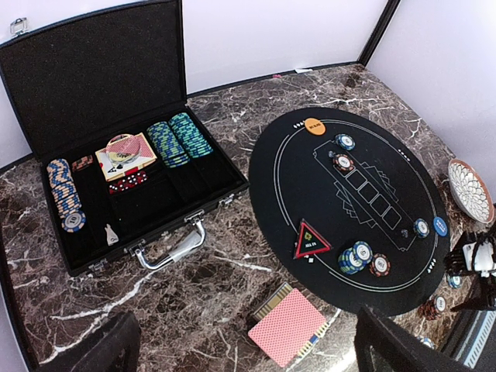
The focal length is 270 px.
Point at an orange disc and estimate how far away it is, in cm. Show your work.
Position in the image: (314, 125)
Endpoints: (304, 122), (325, 130)
Apparent size = sqrt((325 - 304)**2 + (130 - 122)**2) = 22 px
Real size ~ 4.9 cm
Distance = focal length * real size / apparent size = 270 * 4.9 / 22 = 60.1 cm
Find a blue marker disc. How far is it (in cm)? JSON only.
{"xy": [439, 225], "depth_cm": 47.4}
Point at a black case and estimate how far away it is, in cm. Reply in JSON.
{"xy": [90, 77], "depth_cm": 34.1}
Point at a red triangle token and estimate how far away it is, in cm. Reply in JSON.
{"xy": [311, 243], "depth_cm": 40.3}
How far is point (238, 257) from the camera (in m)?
0.38
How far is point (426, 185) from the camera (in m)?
0.54
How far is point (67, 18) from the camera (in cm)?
28.7
